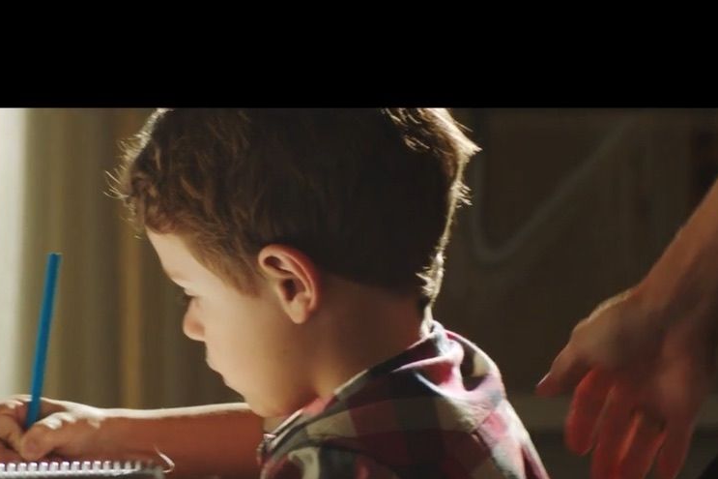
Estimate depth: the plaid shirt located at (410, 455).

1.32 m.

